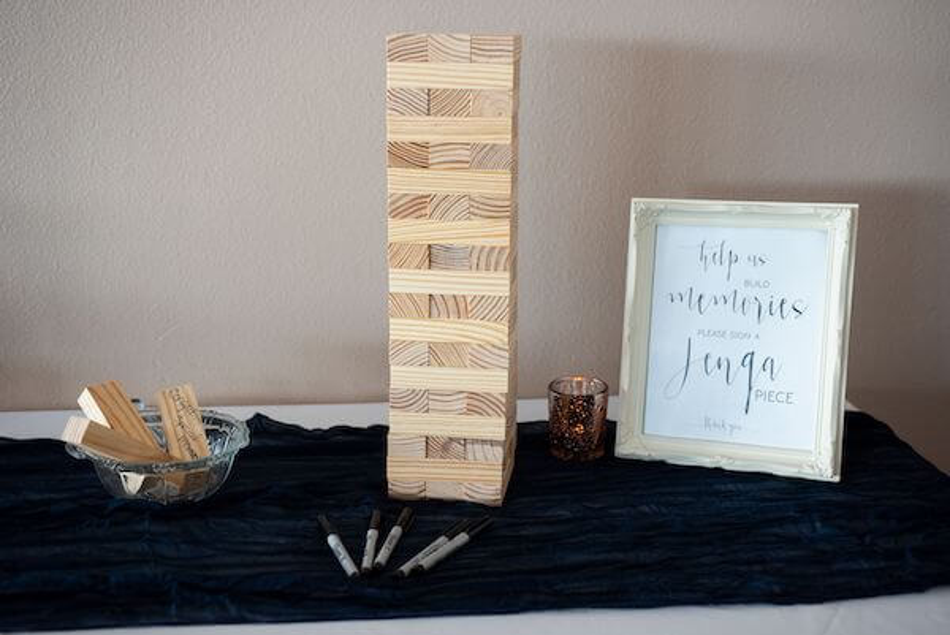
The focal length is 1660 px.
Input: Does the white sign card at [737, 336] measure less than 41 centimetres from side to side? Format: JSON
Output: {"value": true}
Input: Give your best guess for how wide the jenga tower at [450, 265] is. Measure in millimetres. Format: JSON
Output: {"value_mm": 119}
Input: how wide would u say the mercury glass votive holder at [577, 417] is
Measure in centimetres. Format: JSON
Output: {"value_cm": 5.9}
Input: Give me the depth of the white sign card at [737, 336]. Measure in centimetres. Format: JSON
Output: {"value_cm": 171.9}
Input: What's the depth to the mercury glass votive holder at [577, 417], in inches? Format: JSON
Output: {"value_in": 67.4}
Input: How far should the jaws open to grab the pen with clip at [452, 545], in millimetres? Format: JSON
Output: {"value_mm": 11}
